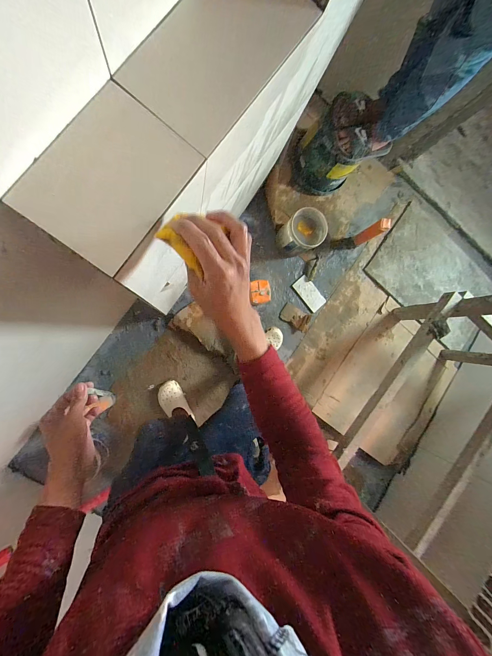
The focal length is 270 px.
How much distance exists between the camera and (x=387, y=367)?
1560 millimetres

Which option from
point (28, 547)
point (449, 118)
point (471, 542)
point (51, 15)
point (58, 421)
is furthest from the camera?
point (449, 118)

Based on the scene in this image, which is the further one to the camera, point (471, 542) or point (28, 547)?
point (471, 542)

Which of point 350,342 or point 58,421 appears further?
point 350,342

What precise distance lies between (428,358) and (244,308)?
1.756 m

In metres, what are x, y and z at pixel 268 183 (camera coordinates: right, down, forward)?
(0.106, -0.689, 1.272)

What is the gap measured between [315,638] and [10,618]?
0.331 meters

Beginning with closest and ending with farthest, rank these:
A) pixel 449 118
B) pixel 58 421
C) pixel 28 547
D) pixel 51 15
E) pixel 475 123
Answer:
1. pixel 51 15
2. pixel 28 547
3. pixel 58 421
4. pixel 449 118
5. pixel 475 123

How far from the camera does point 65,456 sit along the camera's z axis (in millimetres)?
389

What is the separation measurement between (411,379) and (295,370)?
0.776 metres

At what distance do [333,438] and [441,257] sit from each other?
126.1 centimetres

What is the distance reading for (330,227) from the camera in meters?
1.502

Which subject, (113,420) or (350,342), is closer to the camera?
(113,420)

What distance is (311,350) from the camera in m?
1.428

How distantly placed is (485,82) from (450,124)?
0.243 metres

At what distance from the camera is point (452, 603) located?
0.517 m

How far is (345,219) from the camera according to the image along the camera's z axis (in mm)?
1516

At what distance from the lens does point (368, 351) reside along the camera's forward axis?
5.089 ft

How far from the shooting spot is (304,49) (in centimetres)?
43.1

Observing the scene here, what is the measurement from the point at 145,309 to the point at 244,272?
1.044m

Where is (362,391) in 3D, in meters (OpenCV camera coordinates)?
(0.662, 0.358, 1.515)

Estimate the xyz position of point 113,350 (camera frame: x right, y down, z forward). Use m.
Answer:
(-0.618, 0.105, 1.242)

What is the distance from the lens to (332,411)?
57.23 inches
